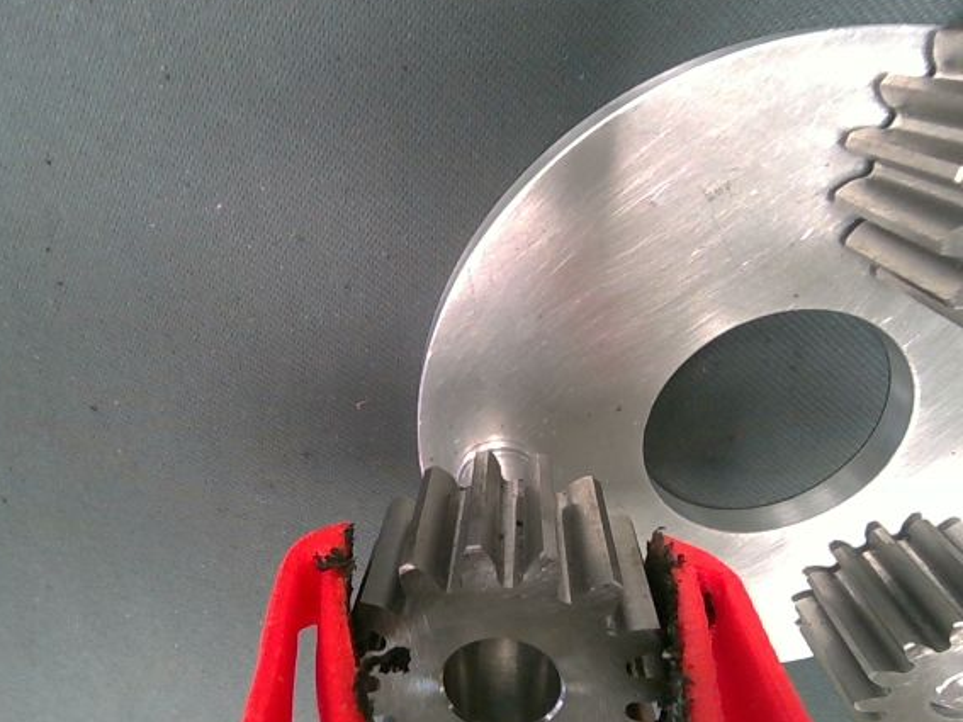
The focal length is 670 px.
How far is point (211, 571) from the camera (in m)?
0.156
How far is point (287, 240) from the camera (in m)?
0.117
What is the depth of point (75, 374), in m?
0.131
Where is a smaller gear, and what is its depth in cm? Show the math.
Location: (503, 658)
Opposite edges: (354, 620), (656, 620)
Span in the image = 656 - 354 = 302 px
Physical span ≈ 3.6 cm
Depth = focal length · physical span / span in the image = 670 · 3.6 / 302 = 8.0 cm
